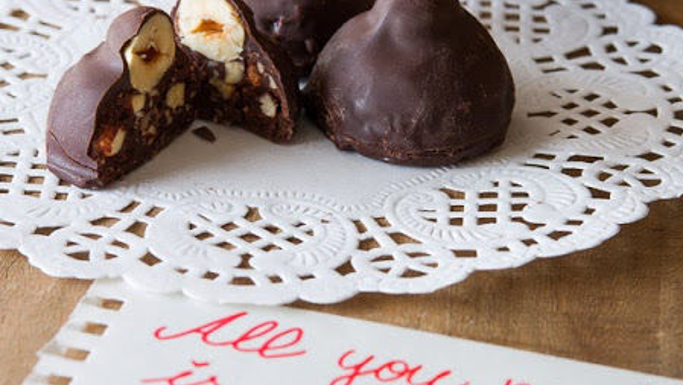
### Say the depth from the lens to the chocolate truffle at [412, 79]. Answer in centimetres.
~36.2 centimeters.

